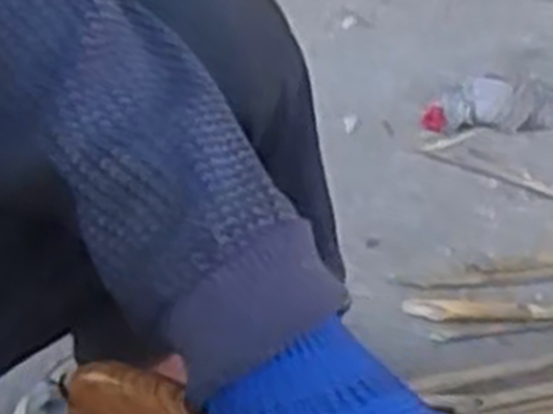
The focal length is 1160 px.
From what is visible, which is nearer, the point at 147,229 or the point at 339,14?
the point at 147,229

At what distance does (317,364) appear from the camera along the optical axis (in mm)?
355

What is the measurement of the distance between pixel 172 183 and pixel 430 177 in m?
0.66

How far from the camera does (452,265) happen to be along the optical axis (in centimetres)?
96.5

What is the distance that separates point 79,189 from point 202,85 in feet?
0.19

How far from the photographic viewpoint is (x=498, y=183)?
993 mm

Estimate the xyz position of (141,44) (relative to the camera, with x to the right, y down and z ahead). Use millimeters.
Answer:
(-46, -56, 404)

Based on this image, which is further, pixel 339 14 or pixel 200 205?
pixel 339 14

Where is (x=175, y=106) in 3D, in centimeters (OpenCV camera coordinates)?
(-3.3, -3.3, 37.9)

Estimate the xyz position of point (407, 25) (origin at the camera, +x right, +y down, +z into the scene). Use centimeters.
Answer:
(12.0, -16.5, 106.2)

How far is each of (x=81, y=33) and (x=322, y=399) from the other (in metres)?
0.14

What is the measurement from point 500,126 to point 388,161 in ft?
0.34

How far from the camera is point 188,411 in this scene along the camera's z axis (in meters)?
0.41

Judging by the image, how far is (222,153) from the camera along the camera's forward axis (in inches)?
14.47

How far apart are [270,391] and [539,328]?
0.61 metres

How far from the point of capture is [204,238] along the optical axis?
13.96 inches

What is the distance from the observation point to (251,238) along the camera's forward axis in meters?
0.36

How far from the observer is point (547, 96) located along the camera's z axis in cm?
101.1

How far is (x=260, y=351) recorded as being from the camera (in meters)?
0.35

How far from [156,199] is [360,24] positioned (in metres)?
0.72
